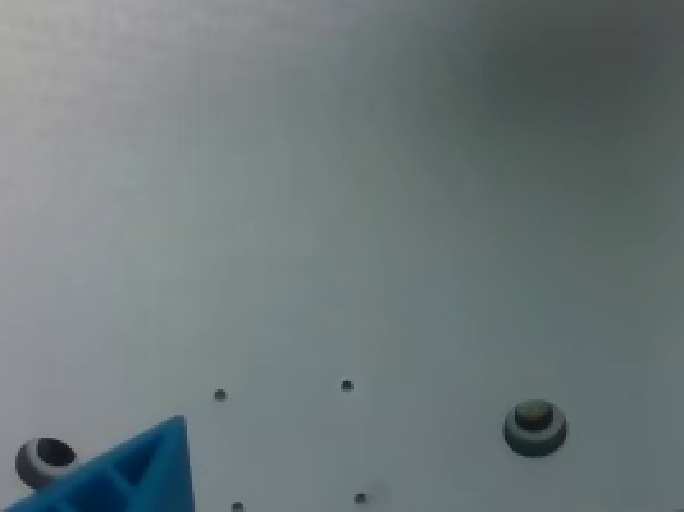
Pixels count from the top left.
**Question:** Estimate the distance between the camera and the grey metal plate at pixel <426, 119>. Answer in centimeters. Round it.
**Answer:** 42 centimeters or so.

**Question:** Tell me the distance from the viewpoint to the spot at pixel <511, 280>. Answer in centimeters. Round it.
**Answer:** I'd say 43 centimeters.

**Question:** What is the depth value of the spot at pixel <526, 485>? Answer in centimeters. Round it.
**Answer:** 46 centimeters or so.

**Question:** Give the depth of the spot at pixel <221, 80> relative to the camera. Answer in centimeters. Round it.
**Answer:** That's 42 centimeters.

